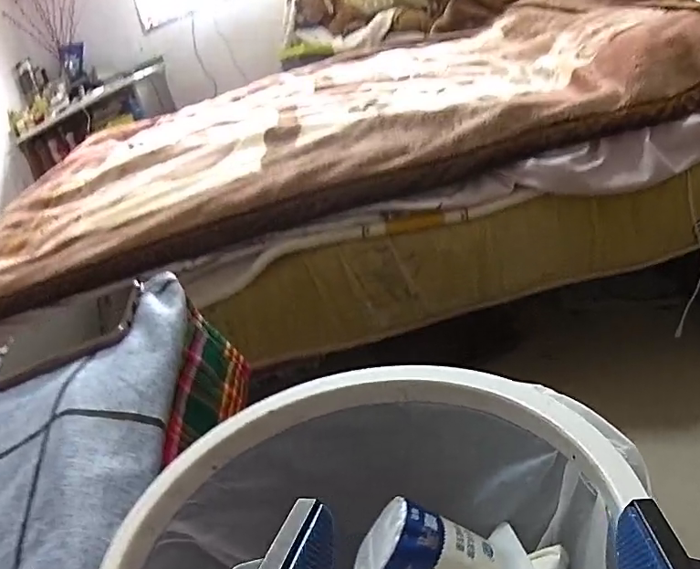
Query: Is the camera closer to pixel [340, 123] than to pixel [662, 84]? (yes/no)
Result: no
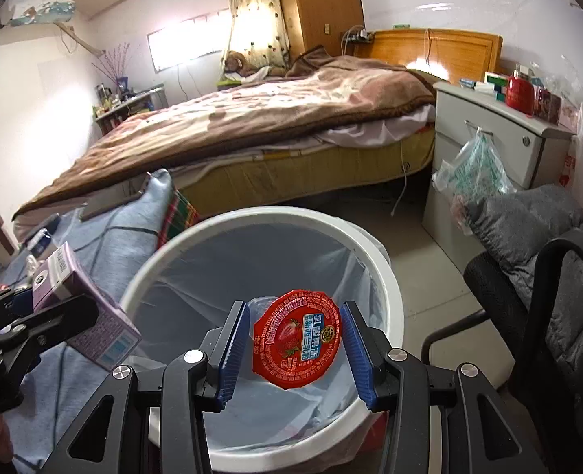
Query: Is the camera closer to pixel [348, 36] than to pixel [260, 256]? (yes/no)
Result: no
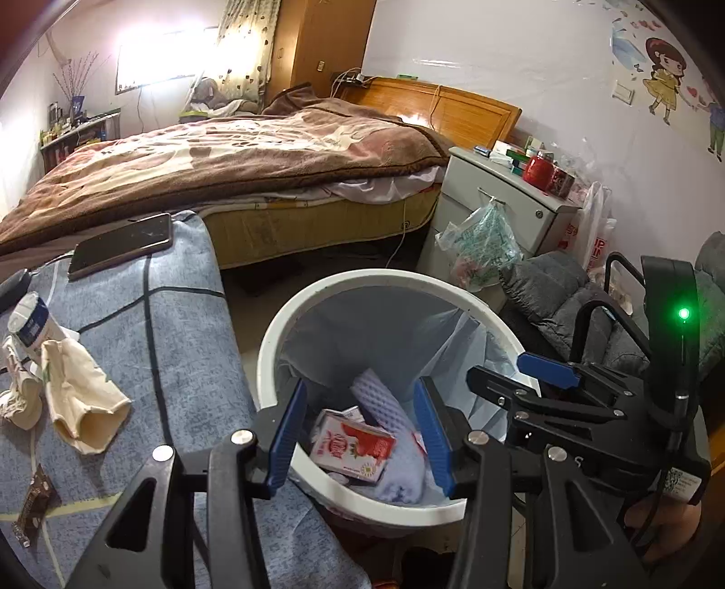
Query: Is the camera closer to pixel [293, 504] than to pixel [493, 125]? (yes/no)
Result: yes
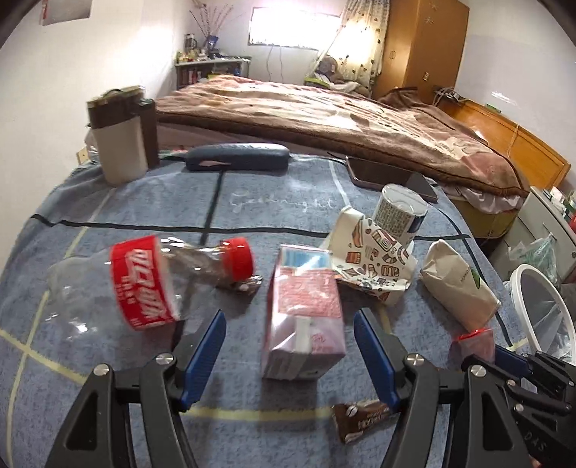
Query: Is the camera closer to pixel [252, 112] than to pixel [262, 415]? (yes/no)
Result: no
